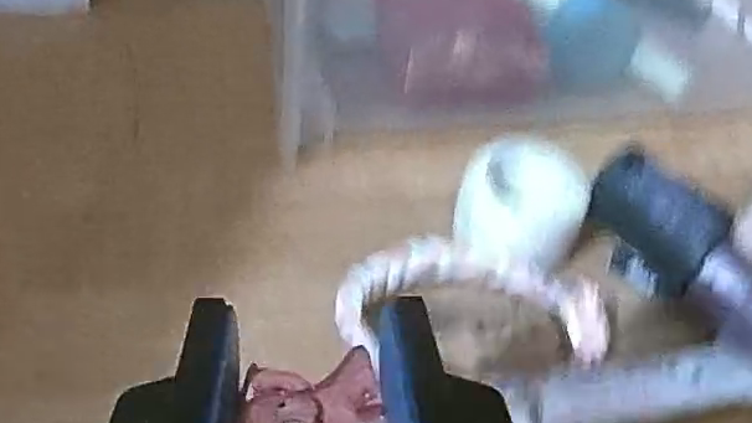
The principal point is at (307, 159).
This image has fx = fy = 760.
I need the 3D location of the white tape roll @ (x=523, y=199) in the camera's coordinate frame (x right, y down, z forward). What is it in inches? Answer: (2.5, 0.8, 8.8)
